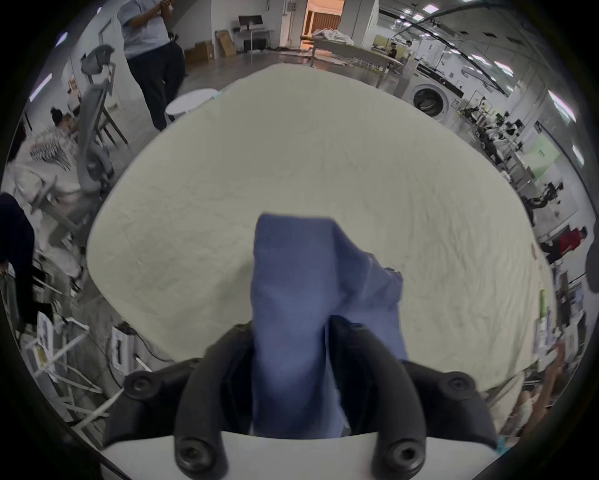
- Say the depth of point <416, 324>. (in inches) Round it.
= 8
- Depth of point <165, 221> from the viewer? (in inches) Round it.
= 8
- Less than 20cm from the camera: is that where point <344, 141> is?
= Nope.
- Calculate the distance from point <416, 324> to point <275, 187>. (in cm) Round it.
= 28
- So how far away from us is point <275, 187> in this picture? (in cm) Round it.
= 25
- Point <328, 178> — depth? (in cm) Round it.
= 27
